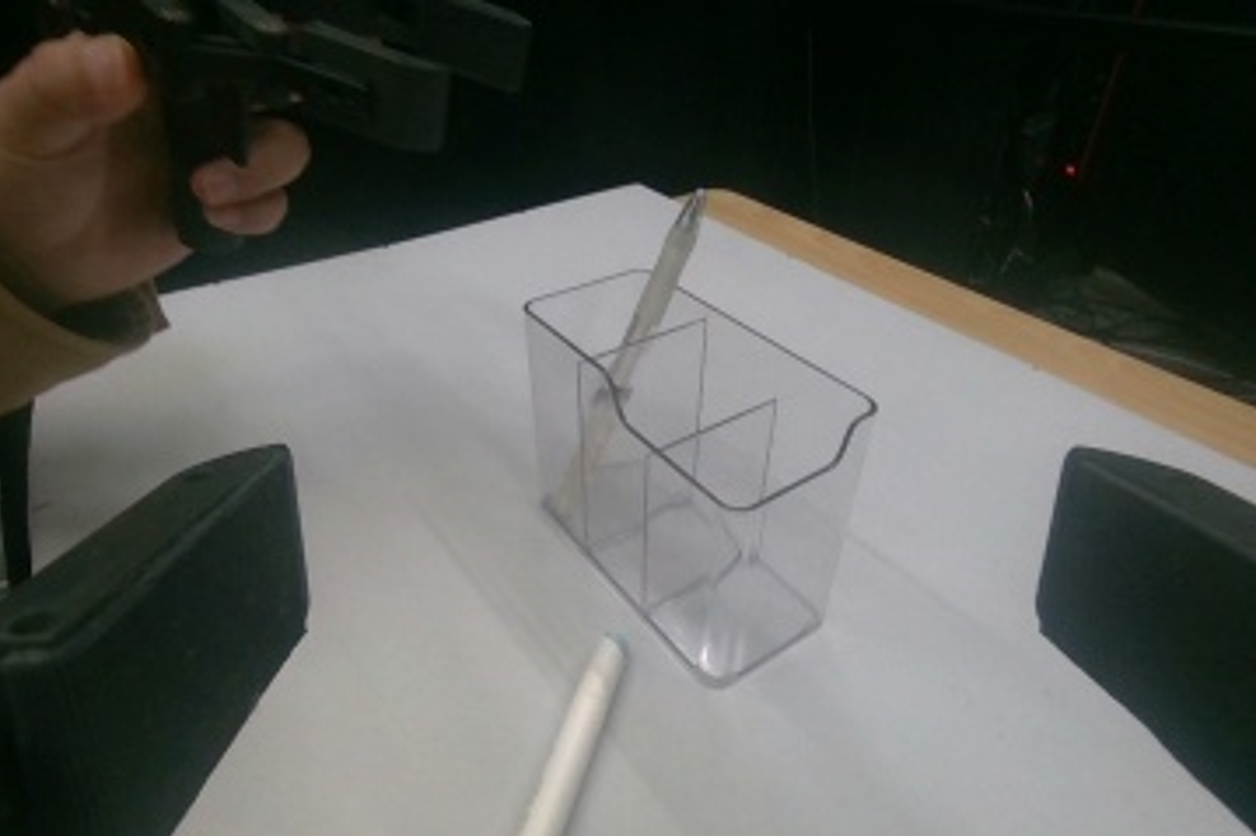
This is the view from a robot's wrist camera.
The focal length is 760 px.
How wide should I open the fingers to get around the organizer, in mm? Roughly is fine. Digits only. -> 151
